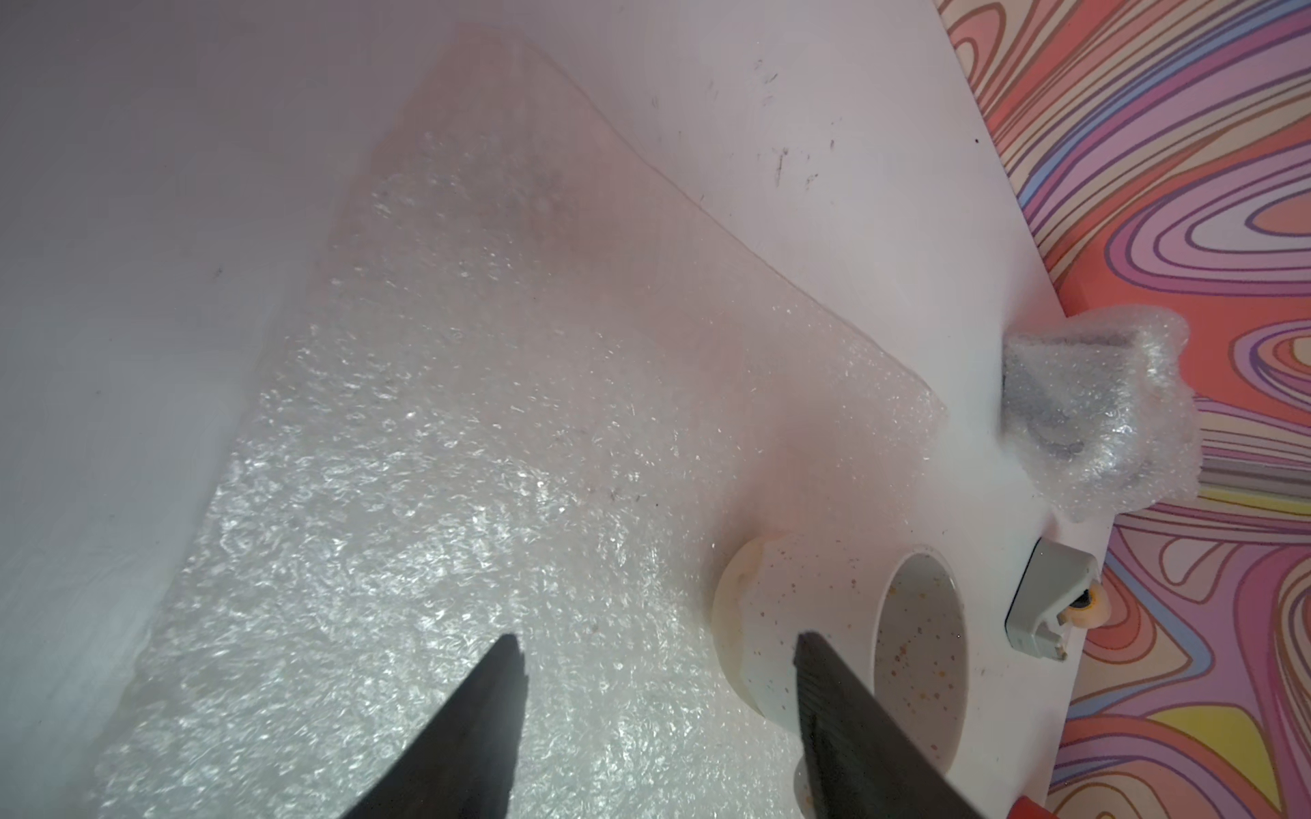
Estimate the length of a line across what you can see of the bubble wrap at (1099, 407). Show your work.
Actual size ≈ 17.1 cm
Edge pixels: (1087, 312), (1113, 512)
Size in the image = sqrt((1113 - 1087)^2 + (512 - 312)^2) = 202 px
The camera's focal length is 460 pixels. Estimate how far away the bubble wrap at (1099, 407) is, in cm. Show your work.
Depth = focal length * actual size / size in the image = 460 * 17.1 / 202 = 38.9 cm
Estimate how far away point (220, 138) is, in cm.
13.8
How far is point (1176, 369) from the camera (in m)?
0.394
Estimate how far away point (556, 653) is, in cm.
20.9
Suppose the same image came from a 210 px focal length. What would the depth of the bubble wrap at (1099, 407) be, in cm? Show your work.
Depth = focal length * actual size / size in the image = 210 * 17.1 / 202 = 17.8 cm
